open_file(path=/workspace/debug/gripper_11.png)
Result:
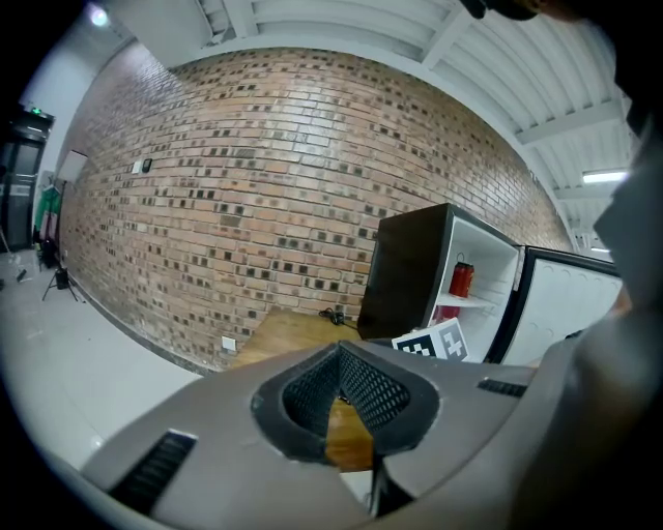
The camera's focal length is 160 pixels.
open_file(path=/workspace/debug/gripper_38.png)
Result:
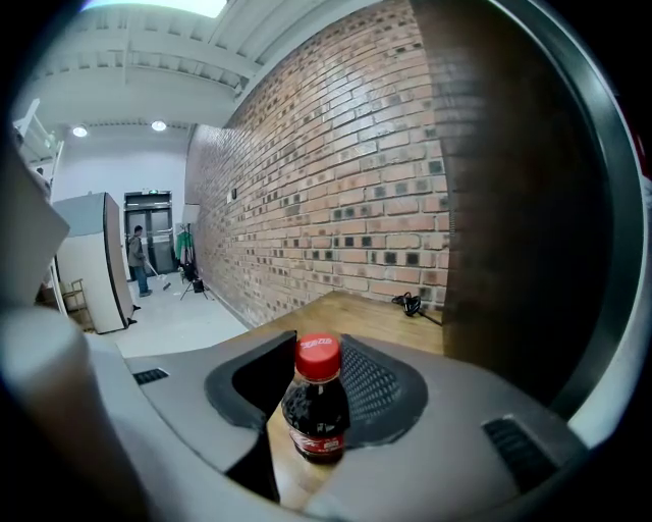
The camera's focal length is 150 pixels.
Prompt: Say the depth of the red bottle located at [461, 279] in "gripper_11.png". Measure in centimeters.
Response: 41.7

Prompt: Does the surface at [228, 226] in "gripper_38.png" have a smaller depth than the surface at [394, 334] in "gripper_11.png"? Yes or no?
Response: No.

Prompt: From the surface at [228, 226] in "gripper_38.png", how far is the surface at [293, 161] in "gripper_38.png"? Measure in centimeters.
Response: 113.0

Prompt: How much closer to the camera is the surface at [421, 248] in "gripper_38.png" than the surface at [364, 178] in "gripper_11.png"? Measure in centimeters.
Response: 27.5

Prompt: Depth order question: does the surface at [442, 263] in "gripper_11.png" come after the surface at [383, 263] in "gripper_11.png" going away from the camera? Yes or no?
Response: No.

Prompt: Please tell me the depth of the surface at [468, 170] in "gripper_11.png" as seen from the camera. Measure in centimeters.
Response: 80.0

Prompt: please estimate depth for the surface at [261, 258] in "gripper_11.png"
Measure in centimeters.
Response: 75.4

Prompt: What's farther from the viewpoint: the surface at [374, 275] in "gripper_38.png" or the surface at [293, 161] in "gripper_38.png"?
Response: surface at [293, 161] in "gripper_38.png"

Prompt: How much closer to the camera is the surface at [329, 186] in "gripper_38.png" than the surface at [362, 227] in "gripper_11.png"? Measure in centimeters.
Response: 12.9

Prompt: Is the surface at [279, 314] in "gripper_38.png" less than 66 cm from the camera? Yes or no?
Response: No.

